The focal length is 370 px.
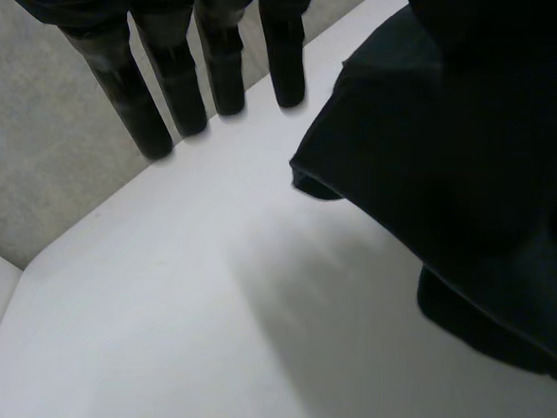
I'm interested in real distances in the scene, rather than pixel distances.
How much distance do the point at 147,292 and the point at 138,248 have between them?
98 mm

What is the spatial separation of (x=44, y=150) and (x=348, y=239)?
0.57 m

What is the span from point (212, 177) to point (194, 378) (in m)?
0.27

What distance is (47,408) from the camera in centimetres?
31.0

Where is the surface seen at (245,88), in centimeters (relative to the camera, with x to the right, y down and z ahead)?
(-5.9, -22.0, 68.6)

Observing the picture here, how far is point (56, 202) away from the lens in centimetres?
64.7

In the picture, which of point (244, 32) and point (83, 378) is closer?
point (83, 378)

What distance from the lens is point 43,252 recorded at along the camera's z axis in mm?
654

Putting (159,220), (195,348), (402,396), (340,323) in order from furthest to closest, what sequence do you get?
1. (159,220)
2. (195,348)
3. (340,323)
4. (402,396)

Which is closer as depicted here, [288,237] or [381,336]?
[381,336]

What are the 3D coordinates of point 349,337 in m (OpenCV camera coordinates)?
(0.038, 0.070, 0.199)

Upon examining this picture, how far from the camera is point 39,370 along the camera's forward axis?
0.36 m

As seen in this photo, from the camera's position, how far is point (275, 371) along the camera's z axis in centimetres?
21.2

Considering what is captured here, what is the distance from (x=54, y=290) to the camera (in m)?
0.49

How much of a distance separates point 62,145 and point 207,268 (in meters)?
0.44

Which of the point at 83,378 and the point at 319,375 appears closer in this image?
the point at 319,375

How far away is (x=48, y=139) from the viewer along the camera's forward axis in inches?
23.91

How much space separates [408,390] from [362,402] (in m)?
0.02

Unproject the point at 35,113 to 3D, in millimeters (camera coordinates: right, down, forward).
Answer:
(-378, -149, 587)

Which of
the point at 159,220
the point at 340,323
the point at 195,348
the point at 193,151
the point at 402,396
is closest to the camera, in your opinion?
the point at 402,396

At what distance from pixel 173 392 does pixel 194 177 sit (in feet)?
1.02

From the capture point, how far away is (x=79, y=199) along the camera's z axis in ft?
2.16

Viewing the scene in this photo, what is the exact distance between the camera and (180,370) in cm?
25.3
